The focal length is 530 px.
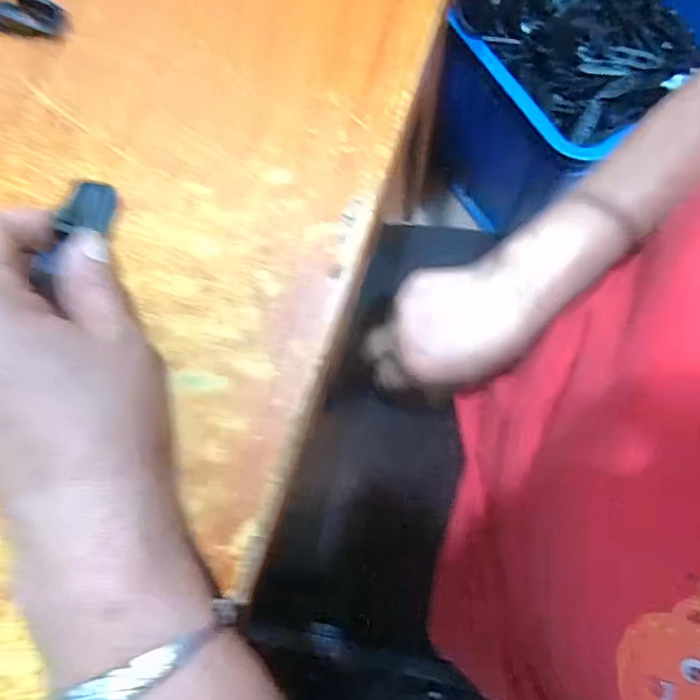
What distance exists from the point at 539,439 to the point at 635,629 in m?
0.138

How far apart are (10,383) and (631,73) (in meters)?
0.882

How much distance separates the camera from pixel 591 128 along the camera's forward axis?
0.752m

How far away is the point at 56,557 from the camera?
0.177m

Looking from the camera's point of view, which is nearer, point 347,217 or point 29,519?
point 29,519

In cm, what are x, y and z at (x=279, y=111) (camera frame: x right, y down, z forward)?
(-3.4, -11.9, 26.5)

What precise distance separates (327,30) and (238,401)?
0.653 feet

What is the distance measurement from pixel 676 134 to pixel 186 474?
1.050ft

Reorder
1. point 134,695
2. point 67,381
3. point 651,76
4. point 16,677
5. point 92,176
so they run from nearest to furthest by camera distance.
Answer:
point 134,695 < point 67,381 < point 16,677 < point 92,176 < point 651,76

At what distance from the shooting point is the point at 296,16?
283 millimetres

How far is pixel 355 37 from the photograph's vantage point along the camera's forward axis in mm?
275

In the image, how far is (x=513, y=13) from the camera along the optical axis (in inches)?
31.01

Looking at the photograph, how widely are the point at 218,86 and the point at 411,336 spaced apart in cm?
17.6

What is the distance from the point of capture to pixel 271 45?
27.7 centimetres

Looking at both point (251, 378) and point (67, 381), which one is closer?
point (67, 381)

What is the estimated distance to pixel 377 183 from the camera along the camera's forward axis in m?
0.256

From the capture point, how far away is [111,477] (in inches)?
7.36

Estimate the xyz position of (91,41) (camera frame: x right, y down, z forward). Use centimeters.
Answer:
(-13.5, -16.2, 28.7)

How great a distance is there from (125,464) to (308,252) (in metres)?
0.120

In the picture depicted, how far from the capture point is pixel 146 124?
274mm

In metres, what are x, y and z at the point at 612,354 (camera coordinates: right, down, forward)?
(0.127, 0.002, 0.244)

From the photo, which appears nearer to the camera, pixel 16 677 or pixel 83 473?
pixel 83 473

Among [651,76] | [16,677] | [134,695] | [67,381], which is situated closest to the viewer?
[134,695]
